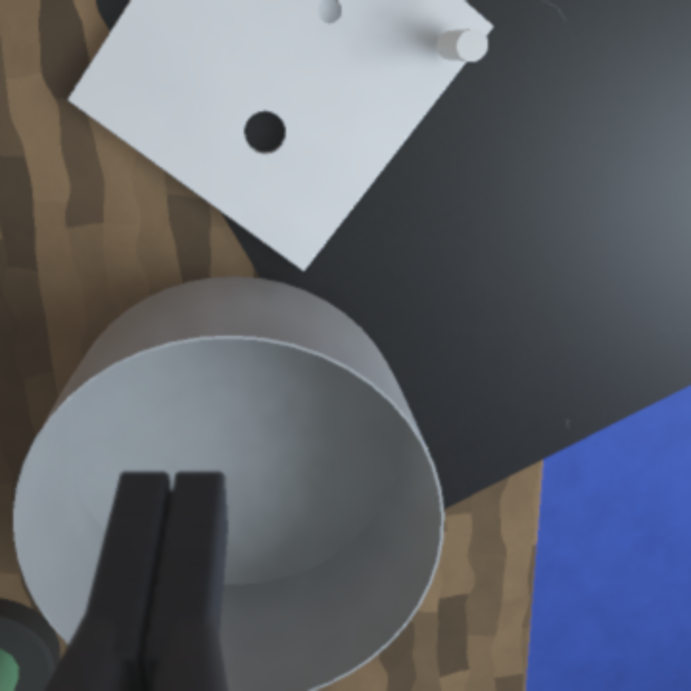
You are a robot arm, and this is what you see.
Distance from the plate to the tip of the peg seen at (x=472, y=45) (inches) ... 2
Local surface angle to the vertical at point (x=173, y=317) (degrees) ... 0
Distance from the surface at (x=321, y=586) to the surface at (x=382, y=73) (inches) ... 13
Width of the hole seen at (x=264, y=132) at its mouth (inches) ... 1
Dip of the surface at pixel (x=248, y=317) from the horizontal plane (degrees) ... 90
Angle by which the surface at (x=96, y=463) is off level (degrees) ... 0
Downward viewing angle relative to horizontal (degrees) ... 69
